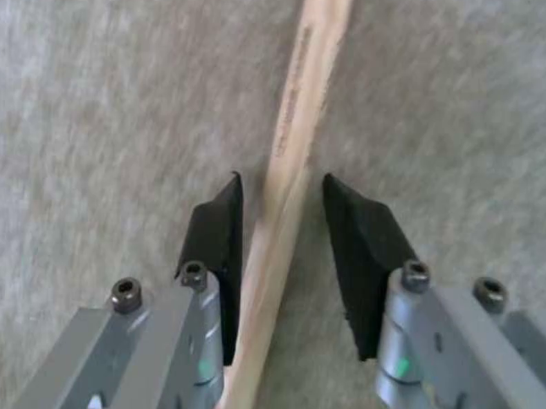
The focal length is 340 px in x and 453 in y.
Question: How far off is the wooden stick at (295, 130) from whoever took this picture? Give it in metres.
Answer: 0.125 metres

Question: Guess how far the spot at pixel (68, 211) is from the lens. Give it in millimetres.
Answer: 142 millimetres

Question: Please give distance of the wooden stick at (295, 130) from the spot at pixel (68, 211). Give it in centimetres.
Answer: 10.2 centimetres

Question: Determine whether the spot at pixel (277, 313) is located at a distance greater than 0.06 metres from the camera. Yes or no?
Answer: Yes

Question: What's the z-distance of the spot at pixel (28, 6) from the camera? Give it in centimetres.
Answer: 14.3 centimetres

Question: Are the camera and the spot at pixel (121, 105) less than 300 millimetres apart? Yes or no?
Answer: Yes

